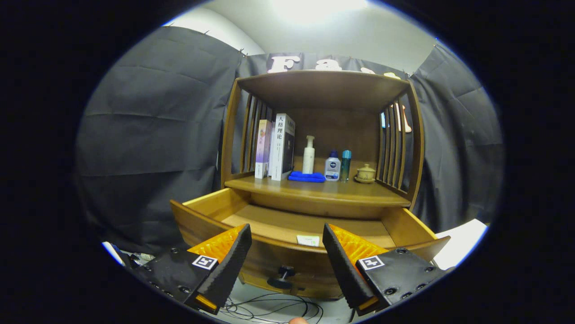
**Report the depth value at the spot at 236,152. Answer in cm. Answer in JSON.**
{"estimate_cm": 94.9}

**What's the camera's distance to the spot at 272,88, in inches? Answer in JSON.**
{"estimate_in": 17.6}

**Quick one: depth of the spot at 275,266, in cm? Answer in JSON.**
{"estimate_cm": 18.0}

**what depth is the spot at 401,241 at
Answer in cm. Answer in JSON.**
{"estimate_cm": 23.5}

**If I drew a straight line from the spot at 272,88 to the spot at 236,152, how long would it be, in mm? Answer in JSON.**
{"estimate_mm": 620}

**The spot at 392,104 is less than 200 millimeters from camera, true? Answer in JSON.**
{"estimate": false}

